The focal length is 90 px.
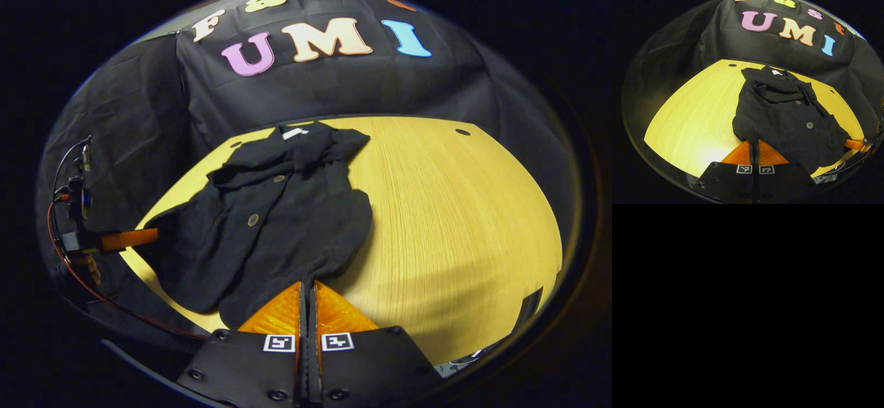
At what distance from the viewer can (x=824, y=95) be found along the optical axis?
1.301 ft

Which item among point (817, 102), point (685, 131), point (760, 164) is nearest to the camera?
point (760, 164)

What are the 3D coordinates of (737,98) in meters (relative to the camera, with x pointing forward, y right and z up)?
(0.274, -0.034, 0.010)

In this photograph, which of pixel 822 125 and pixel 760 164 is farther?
pixel 822 125

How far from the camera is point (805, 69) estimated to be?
27.16 inches

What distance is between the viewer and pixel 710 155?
136 mm

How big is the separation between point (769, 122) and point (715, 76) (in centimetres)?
33.1

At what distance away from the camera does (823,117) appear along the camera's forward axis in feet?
0.756

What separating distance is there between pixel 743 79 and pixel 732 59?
0.530 meters

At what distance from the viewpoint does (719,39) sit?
0.620 meters

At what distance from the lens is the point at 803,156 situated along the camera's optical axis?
0.445ft

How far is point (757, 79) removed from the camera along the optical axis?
1.091 feet

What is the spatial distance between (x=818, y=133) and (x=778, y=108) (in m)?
0.155

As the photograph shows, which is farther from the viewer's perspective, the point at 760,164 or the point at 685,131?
the point at 685,131

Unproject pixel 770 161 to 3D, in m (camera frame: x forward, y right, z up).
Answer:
(0.078, 0.024, -0.077)

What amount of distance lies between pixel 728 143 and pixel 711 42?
0.945 metres

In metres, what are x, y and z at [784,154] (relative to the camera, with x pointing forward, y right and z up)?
(0.144, 0.074, -0.124)

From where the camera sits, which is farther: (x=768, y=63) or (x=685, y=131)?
(x=768, y=63)

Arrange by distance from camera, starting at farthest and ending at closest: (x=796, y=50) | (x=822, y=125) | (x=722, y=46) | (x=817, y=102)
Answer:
1. (x=722, y=46)
2. (x=796, y=50)
3. (x=817, y=102)
4. (x=822, y=125)

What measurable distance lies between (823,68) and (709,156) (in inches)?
42.70

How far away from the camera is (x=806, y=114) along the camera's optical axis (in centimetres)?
24.4

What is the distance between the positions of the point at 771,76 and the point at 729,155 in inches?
16.00

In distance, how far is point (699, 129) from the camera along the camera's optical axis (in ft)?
0.579
